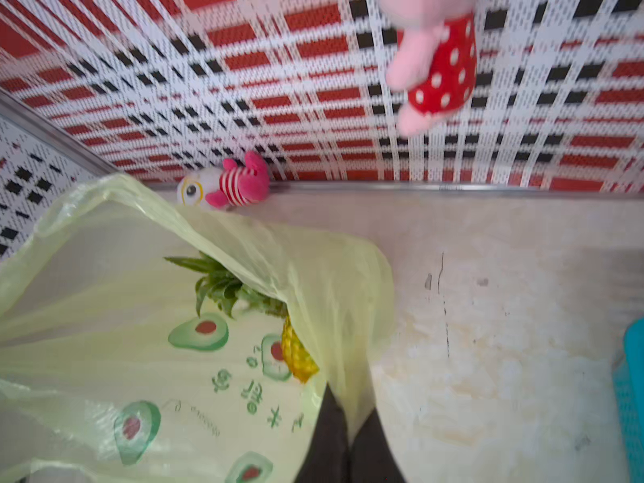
distance from camera to point (x=494, y=327)?
14.1 in
Work out how far point (x=189, y=169) is from the camera's viewpoint.
26.9 in
What distance is point (x=347, y=146) from the camera at?
19.5 in
Next: point (x=550, y=441) or point (x=551, y=147), which is closer to the camera?
point (x=550, y=441)
What's the distance from my viewpoint to point (x=398, y=145)?
18.3 in
Camera-to-point (x=575, y=143) range?
14.1 in
how far is it point (x=551, y=147) to point (x=494, y=327)
10.4 in
